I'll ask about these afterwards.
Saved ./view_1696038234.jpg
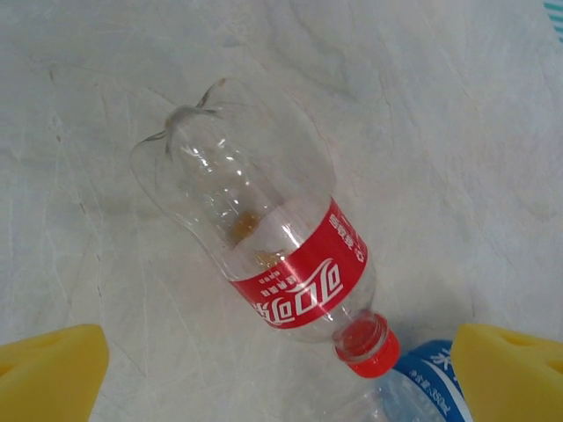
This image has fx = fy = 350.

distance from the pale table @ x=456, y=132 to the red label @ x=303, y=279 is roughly 0.198 m
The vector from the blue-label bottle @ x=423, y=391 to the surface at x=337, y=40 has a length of 0.210 m.
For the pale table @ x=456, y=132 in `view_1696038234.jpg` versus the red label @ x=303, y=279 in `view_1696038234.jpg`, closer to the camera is the red label.
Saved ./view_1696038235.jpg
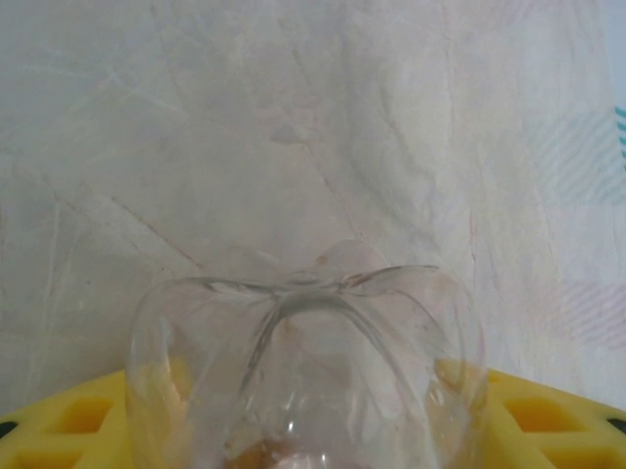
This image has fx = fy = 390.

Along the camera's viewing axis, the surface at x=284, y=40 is 0.116 m out.
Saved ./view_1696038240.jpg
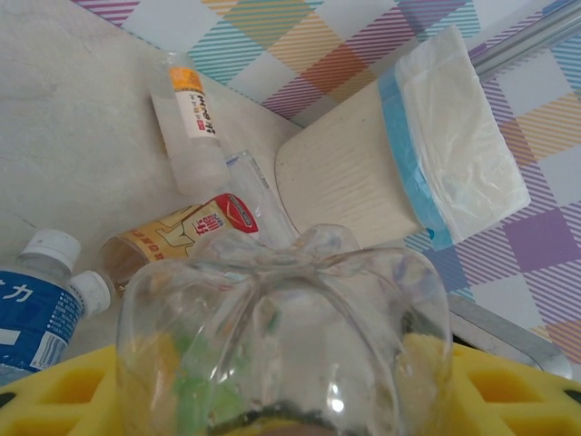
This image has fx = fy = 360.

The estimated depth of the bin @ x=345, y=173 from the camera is 0.481 m.
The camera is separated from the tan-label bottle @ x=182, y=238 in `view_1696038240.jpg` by 0.291 m.
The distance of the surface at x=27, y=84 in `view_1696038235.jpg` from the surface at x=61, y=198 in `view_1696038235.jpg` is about 0.024 m.
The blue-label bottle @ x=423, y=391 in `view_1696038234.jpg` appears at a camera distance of 0.185 m.
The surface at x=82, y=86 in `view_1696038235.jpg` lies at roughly 0.085 m from the camera.
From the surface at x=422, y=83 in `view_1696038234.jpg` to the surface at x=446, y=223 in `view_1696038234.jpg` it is 0.103 m.
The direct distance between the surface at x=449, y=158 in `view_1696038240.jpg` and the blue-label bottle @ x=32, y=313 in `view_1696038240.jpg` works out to 0.402 m.
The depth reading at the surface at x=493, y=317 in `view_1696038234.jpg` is 0.277 m.
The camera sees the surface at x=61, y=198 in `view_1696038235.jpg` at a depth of 0.083 m.
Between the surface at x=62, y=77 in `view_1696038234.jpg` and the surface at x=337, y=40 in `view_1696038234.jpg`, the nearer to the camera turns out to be the surface at x=62, y=77 in `view_1696038234.jpg`.
